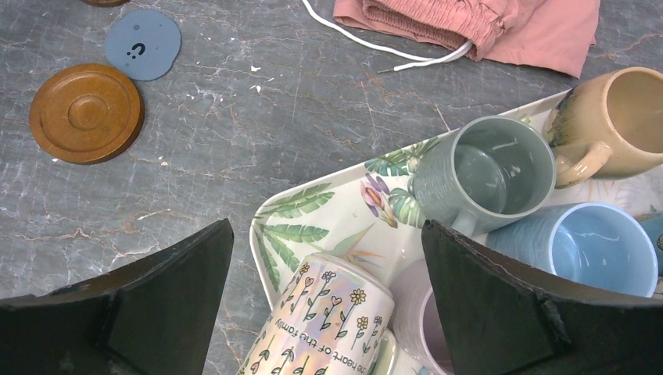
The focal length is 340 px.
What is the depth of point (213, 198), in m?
0.35
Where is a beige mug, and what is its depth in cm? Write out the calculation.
Position in the image: (603, 124)
Endpoints: (598, 76), (615, 178)
Span in pixels = √((615 - 598)² + (178 - 76)²) = 103 px
Actual span ≈ 9.6 cm
Depth = focal length · actual span / span in pixels = 340 · 9.6 / 103 = 31.7 cm
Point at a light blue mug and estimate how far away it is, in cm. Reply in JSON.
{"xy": [583, 241], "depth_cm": 32.9}
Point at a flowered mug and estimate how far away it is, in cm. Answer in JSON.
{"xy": [323, 330], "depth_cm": 23.3}
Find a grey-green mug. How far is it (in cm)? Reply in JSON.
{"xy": [484, 177], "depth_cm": 35.4}
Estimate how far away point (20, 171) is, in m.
0.34
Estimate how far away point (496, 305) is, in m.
0.08
